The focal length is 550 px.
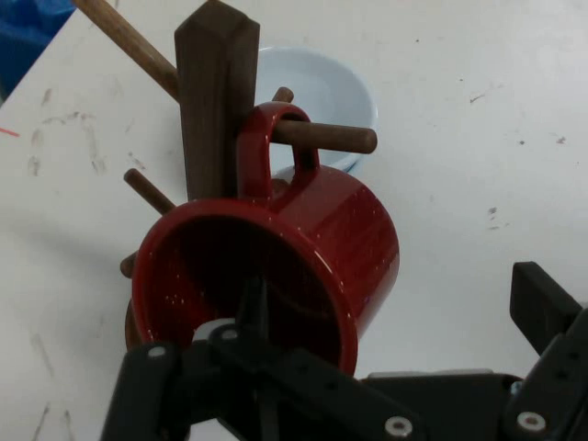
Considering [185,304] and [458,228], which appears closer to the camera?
[185,304]

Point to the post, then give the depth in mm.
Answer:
(216, 101), 206 mm

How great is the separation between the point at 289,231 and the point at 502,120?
0.489 meters

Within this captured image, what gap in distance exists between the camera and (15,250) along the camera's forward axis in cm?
47.1

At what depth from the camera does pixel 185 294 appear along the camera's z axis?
251 mm

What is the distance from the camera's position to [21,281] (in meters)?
0.459

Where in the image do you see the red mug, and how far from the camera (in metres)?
[340,239], 0.217 metres

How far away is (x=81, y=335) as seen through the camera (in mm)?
447

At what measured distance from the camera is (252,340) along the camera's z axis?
0.132 meters

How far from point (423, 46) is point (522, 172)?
0.619 feet

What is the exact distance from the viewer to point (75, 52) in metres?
0.576

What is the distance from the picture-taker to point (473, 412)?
0.344 feet

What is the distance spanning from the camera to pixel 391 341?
1.571 feet

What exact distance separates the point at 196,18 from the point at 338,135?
0.064 m

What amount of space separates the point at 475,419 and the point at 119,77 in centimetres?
54.3

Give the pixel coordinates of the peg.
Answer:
[326,136]

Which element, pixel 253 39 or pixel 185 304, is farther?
pixel 185 304

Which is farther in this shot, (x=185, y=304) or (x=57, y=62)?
(x=57, y=62)

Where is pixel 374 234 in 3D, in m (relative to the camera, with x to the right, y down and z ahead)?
(0.035, 0.007, 0.243)

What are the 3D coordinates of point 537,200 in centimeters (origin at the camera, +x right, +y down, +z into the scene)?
(24.7, -1.9, 57.2)
